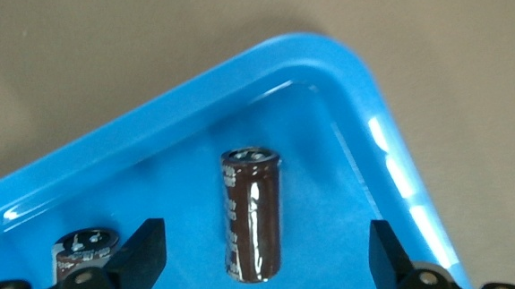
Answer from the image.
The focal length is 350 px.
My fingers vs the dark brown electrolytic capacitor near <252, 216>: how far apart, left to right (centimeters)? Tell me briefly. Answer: Around 0.7 centimetres to the left.
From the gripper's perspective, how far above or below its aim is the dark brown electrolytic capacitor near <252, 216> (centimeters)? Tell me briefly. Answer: A correction of 1.1 centimetres up.
